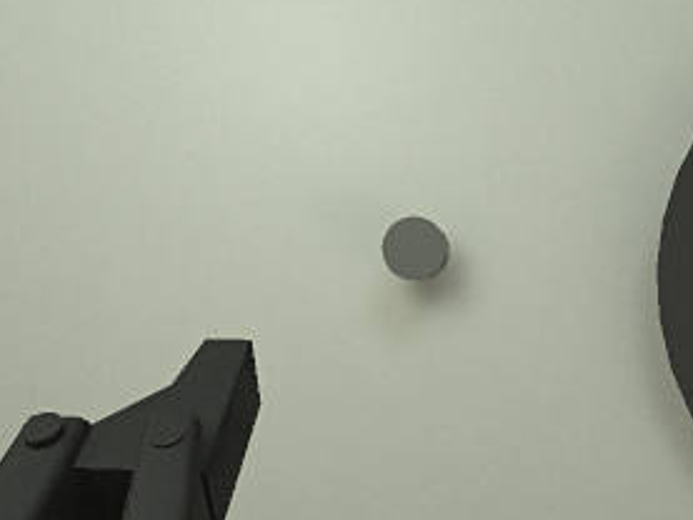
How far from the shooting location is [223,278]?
37.7cm

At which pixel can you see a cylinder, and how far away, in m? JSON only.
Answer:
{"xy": [416, 248], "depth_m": 0.331}

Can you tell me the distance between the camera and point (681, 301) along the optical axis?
315mm

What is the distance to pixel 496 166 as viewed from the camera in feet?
1.147

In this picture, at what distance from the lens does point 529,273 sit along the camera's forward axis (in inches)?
13.58

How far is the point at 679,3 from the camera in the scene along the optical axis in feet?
1.092

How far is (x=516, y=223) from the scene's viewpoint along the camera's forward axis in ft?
1.138
